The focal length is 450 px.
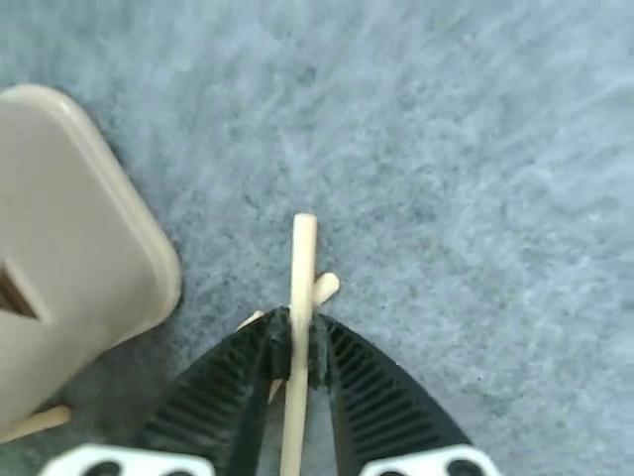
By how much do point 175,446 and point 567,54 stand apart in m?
0.104

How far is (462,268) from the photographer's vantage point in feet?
0.348

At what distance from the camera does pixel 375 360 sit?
0.102 m

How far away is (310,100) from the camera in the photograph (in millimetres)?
99

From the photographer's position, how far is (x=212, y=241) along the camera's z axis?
0.114 metres

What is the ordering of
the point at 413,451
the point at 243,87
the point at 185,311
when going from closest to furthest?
1. the point at 413,451
2. the point at 243,87
3. the point at 185,311

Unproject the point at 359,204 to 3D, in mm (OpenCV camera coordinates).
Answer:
(7, -8, 105)

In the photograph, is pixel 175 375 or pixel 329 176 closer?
pixel 329 176

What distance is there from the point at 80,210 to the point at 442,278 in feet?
0.284

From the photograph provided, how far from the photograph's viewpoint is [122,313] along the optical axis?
10.6 cm

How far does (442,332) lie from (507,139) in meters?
0.049

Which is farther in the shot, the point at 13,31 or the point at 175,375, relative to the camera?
the point at 175,375

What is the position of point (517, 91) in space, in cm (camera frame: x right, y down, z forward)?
(3.9, -3.0, 9.2)

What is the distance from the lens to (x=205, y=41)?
0.322 feet

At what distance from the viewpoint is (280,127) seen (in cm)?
10.2

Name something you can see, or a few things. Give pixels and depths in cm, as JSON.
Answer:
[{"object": "chopstick", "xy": [304, 253], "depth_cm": 10.8}]

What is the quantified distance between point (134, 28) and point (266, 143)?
3.8cm

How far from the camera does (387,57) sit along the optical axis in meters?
0.094
